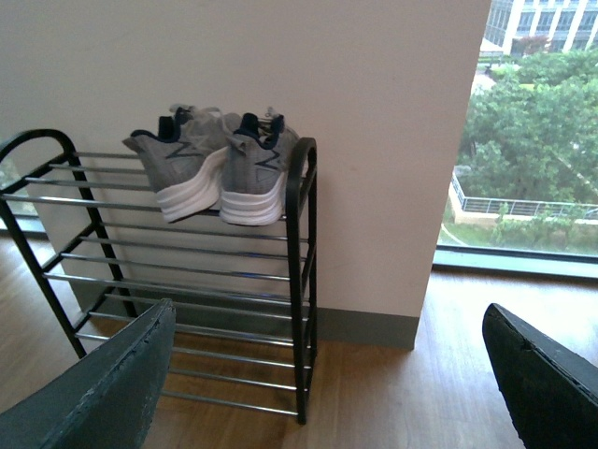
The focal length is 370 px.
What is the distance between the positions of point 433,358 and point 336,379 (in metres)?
0.244

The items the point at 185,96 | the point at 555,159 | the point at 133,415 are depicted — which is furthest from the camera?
the point at 555,159

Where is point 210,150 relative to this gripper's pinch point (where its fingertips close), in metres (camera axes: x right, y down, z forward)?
(-0.115, -0.118, 0.349)

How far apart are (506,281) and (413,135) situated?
801mm

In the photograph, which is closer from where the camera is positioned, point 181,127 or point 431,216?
point 181,127

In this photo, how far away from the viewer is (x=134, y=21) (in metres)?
0.512

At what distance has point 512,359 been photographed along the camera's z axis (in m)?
0.087

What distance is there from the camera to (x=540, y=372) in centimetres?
7.8

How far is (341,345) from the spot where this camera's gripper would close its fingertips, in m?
0.900

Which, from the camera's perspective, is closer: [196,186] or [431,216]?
[196,186]

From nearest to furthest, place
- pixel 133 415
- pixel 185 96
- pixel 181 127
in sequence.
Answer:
1. pixel 133 415
2. pixel 181 127
3. pixel 185 96

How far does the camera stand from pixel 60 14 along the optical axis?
0.521 metres

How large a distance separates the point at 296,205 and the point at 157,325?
13.41 inches

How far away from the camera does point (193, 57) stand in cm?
52.4

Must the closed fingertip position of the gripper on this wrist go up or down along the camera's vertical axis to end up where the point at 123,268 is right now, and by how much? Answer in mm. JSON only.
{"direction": "down", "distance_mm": 68}

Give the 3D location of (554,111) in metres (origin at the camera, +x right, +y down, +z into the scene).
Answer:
(0.593, -0.272, 0.856)

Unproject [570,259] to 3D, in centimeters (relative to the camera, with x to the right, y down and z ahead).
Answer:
(84.0, 9.5, 114.2)

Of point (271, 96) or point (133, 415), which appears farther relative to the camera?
point (271, 96)

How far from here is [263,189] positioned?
0.435 meters

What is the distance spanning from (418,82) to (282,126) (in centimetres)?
20.7

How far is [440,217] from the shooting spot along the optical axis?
0.612 m

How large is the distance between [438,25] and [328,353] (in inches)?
29.11

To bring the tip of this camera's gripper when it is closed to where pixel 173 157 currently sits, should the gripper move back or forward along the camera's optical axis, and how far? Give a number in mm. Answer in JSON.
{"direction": "forward", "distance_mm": 332}

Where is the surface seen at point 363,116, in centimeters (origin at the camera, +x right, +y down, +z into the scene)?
(9.2, -16.2, 53.5)

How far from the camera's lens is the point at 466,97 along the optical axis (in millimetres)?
506

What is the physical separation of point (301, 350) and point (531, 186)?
2.574ft

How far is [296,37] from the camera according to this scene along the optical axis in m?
0.490
